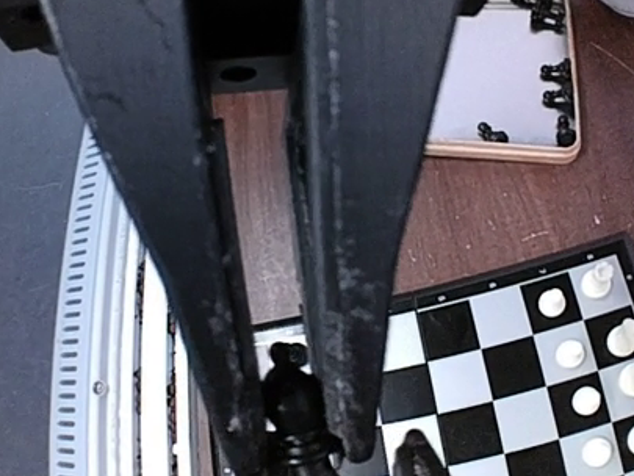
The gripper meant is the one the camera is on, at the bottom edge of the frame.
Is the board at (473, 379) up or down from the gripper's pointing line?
down
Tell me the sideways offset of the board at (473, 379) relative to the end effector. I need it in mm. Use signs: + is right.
+77
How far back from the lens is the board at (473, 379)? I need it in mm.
279
